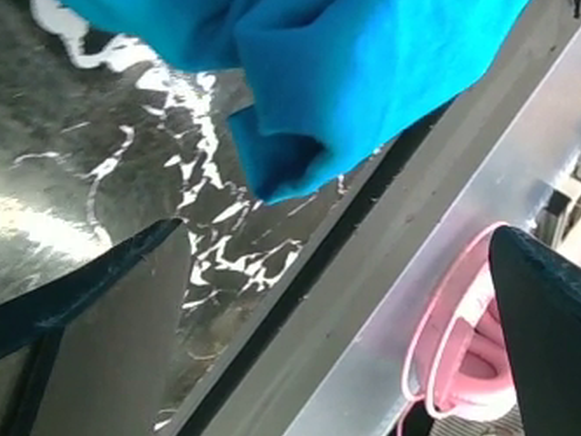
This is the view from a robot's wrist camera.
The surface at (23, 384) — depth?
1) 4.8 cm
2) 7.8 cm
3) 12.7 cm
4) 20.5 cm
2
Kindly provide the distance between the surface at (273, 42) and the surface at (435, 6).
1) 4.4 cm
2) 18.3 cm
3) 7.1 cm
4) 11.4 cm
1
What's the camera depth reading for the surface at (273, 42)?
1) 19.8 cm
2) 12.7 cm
2
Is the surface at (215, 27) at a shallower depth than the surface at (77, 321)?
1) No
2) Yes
1
